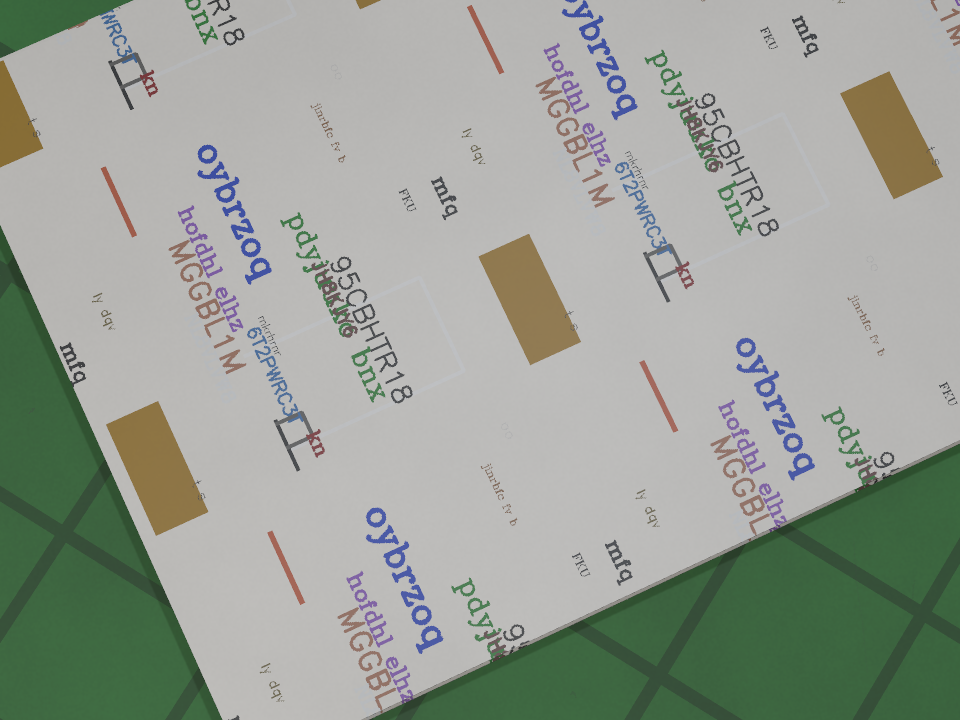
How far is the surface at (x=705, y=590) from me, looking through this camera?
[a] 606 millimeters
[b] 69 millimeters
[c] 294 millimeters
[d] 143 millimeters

a

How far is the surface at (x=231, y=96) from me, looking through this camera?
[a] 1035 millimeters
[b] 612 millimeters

b

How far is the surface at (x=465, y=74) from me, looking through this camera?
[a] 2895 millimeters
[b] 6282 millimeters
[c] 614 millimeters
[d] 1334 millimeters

c

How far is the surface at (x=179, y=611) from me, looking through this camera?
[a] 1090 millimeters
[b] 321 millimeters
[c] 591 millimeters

c

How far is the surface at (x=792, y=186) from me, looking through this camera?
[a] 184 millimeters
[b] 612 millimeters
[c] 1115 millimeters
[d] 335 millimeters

b

